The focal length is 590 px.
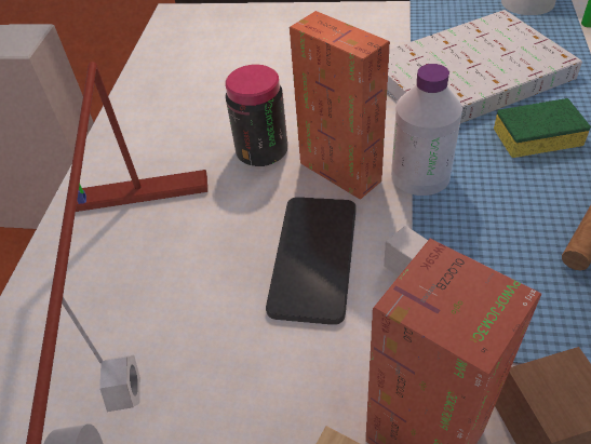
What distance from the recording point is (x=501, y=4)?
912 mm

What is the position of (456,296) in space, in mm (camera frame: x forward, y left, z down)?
(341, -91, 42)

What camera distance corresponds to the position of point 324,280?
585 millimetres

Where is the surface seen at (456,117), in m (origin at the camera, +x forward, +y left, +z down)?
(0.594, -0.159, -0.104)

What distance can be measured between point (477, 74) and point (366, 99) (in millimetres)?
257

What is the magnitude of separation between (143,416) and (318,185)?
31.6cm

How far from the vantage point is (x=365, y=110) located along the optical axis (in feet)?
1.895

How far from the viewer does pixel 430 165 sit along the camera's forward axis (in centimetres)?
62.6

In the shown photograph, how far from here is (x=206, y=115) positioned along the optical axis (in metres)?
0.787

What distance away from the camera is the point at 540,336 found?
53.6 cm

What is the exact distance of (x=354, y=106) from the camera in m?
0.576

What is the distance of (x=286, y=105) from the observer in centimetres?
78.9

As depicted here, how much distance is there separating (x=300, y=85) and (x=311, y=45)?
0.057 m

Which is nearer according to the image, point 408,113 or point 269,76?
point 408,113

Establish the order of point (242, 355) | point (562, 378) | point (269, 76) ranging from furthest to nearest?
point (269, 76)
point (242, 355)
point (562, 378)

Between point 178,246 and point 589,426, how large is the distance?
0.411 meters

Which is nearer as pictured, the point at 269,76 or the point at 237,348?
the point at 237,348
